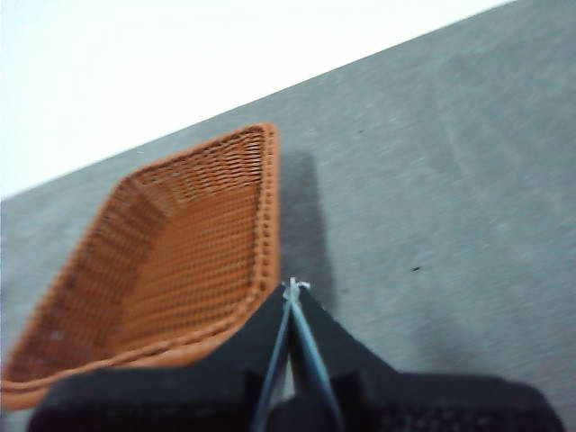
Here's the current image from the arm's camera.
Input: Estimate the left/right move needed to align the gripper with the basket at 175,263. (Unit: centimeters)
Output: Left 11.1 cm
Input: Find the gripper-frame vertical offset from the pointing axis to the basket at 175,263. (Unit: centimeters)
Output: Down 10.7 cm
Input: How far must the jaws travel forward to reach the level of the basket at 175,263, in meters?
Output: Roughly 0.222 m
